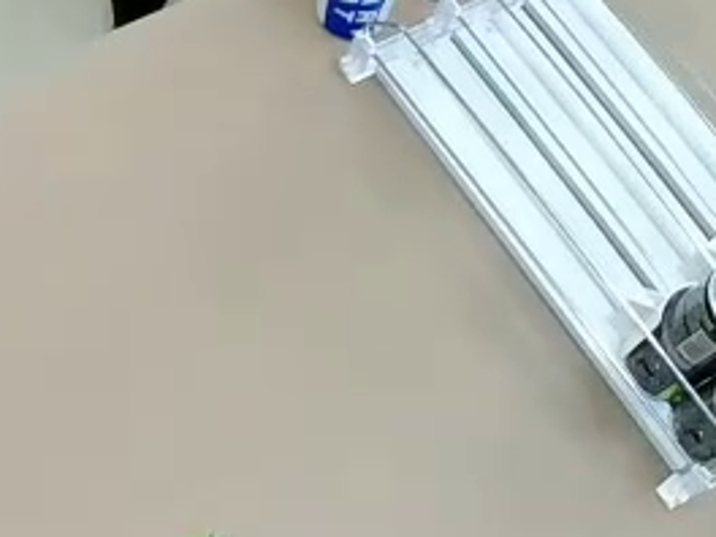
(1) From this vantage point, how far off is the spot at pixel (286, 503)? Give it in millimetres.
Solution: about 554 mm
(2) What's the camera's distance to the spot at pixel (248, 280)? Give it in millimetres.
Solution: about 604 mm
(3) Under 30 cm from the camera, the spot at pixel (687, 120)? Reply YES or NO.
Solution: NO
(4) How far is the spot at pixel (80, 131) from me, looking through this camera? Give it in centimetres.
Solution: about 61.7 cm
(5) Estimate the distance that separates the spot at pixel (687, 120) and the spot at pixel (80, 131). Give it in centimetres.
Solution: about 45.2 cm
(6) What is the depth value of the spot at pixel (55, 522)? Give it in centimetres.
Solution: about 52.1 cm
